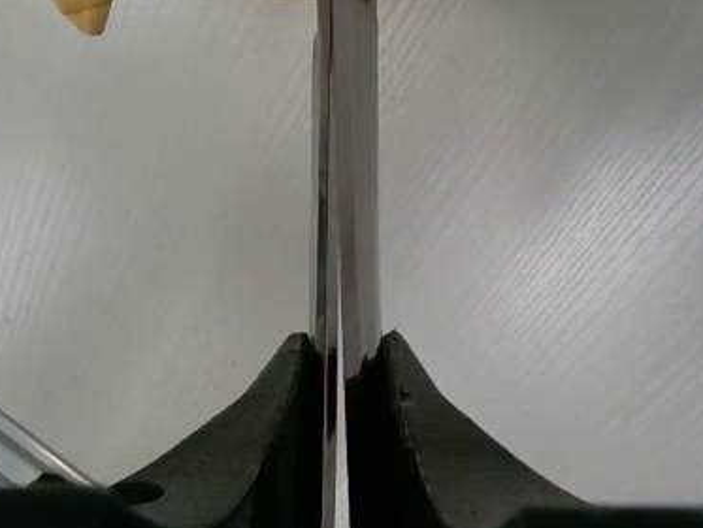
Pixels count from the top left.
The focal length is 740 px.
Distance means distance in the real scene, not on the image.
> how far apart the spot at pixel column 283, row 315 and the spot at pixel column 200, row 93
0.095 m
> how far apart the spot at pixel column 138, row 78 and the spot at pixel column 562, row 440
0.214 m
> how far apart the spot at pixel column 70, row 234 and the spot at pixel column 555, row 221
0.208 m
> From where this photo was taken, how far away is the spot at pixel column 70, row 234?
0.328 m
